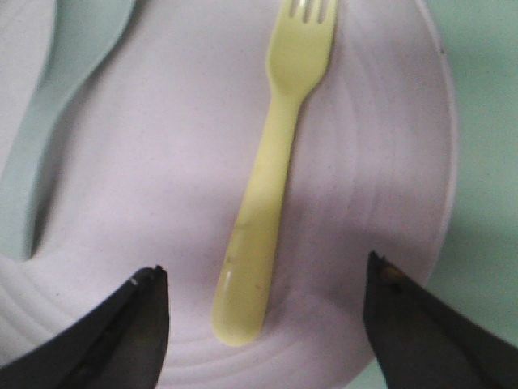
**Question:** What is the Euclidean distance from the gripper fingertips to the grey-green spoon seen at (89, 27)?
A. 13.8 centimeters
B. 27.2 centimeters
**Answer:** A. 13.8 centimeters

**Question:** My fingers vs the pale yellow fork seen at (301, 42): how far apart, left to right? Give it in cm.
**Answer:** 1.5 centimeters right

**Question:** In the gripper's camera frame: up or down to point at the cream plate seen at (160, 133)?
A. up
B. down
**Answer:** A. up

**Question:** The cream plate seen at (160, 133), relative to the gripper: left side or right side?
A. left
B. right
**Answer:** A. left

**Question:** How far does the hand need to go straight ahead to be even with the cream plate seen at (160, 133)?
A. 3.6 centimeters
B. 1.8 centimeters
C. 7.4 centimeters
D. 15.0 centimeters
**Answer:** C. 7.4 centimeters

